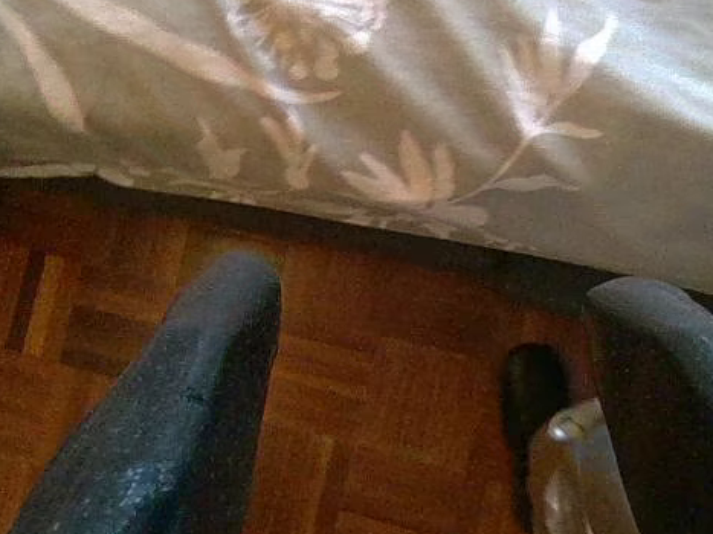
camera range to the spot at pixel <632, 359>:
8.5cm
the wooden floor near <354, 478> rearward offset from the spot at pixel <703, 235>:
42.6cm
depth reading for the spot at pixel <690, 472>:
7.0cm
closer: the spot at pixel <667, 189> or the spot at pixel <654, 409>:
The spot at pixel <654, 409>
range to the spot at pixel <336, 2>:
26.8cm
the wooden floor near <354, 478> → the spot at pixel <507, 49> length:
56.6cm
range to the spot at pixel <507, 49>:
25.1cm
